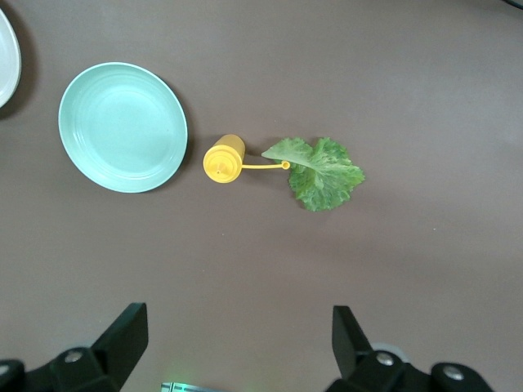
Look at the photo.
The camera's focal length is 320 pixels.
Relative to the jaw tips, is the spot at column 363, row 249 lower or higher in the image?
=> higher
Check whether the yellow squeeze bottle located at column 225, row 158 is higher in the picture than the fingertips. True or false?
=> true
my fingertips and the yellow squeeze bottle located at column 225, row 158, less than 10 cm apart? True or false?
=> false
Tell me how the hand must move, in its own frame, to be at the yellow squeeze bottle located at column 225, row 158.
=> left 0.033 m; up 0.080 m; forward 0.223 m
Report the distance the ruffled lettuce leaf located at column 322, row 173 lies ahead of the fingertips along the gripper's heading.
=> about 0.359 m
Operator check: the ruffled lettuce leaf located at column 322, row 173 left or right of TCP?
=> right
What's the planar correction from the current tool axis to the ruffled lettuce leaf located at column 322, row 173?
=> right 0.110 m; up 0.057 m
